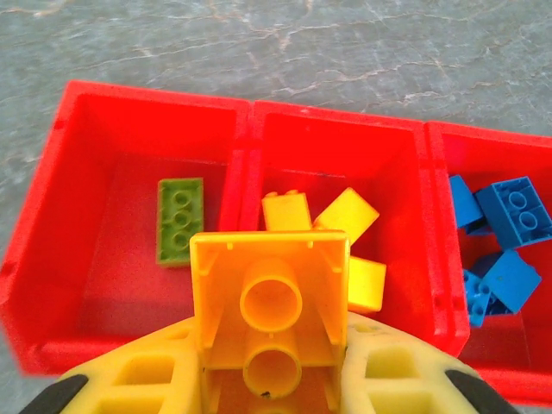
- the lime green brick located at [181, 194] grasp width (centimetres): 3.2
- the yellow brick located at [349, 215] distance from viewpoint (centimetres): 25.1
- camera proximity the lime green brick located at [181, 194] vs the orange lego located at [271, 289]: orange lego
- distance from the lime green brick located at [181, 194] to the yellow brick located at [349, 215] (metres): 0.127
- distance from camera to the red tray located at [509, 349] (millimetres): 262
